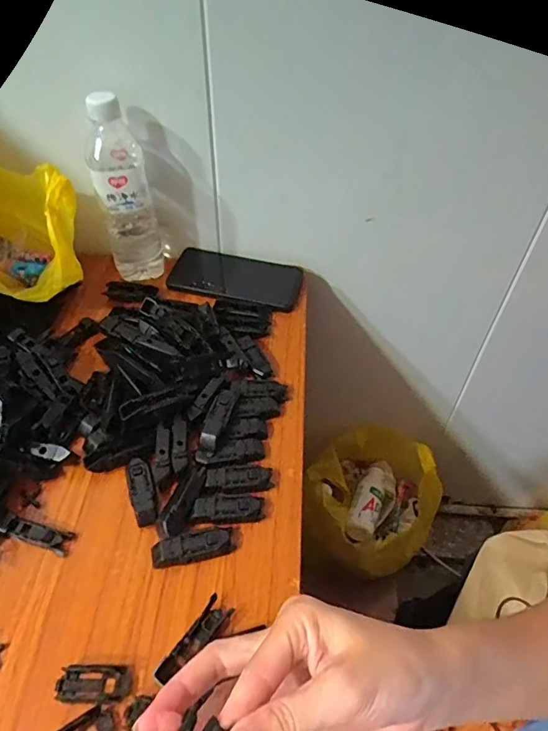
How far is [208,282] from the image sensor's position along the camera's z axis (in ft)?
2.292

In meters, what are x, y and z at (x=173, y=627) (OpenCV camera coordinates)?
(-0.076, 0.197, 0.369)

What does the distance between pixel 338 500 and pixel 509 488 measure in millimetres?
411

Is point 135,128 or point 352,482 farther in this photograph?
point 352,482

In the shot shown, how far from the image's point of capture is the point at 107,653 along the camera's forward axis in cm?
35.9

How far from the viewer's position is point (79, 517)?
42.7 centimetres

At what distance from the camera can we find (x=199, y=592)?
15.12 inches

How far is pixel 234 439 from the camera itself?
46.4 centimetres

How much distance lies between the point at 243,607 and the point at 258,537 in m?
0.057

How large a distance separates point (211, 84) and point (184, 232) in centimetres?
18.3

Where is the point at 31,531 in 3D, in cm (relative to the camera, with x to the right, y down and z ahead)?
(-20.0, 13.7, 40.4)

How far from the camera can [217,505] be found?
0.420m

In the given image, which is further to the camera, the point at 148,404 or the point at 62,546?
the point at 148,404

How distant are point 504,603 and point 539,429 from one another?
33.8 cm

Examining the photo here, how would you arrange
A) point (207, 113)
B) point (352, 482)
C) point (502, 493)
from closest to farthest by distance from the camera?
point (207, 113) < point (352, 482) < point (502, 493)

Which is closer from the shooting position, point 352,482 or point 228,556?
point 228,556

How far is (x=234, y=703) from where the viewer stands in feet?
0.680

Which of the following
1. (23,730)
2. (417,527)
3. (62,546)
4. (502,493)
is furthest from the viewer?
(502,493)

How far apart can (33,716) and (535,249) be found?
570mm

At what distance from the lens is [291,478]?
0.451m

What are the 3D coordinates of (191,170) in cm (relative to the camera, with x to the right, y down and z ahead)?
(-10.0, -23.7, 59.4)

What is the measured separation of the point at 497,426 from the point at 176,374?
64.3cm

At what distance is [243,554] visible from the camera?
0.407 m
